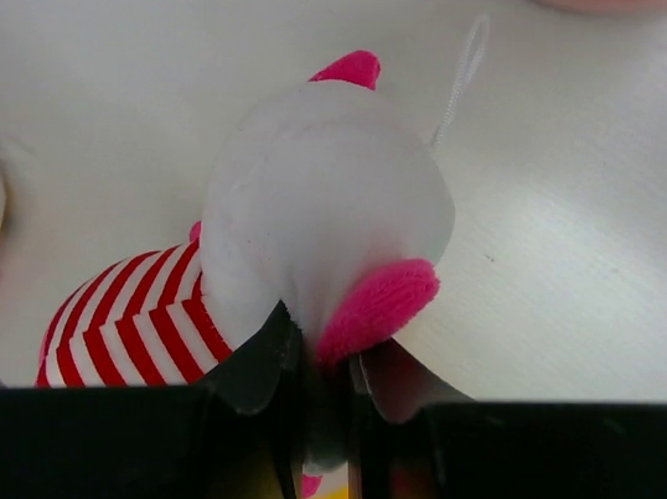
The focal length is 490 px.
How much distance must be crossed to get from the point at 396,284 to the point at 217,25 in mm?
284

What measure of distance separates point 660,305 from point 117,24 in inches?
15.78

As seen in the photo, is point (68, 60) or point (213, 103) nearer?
point (213, 103)

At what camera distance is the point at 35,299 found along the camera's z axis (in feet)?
1.331

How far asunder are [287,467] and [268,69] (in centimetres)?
28.8

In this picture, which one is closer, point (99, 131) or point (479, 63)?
point (479, 63)

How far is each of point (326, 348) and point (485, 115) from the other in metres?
0.222

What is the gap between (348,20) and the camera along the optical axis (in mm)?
298

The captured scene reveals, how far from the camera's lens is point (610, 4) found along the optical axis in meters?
0.239

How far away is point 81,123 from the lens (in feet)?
1.210

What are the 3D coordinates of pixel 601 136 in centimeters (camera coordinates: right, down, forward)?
(14.8, -6.2, 26.6)

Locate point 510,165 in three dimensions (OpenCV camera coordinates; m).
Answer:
(0.103, -0.049, 0.282)

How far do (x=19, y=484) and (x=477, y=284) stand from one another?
287 mm

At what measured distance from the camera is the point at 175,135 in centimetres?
34.5

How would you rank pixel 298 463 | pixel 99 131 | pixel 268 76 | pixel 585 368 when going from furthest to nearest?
1. pixel 99 131
2. pixel 268 76
3. pixel 585 368
4. pixel 298 463

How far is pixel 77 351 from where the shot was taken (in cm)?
17.8

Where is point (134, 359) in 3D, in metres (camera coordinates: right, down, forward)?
(-0.071, 0.039, 0.170)

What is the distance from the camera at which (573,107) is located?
268 mm

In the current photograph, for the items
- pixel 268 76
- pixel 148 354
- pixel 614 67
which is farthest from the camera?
pixel 268 76

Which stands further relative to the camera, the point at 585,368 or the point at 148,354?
the point at 585,368

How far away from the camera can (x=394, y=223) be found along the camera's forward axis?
0.124 m

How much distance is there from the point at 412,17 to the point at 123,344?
241 millimetres

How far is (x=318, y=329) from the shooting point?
0.109 m
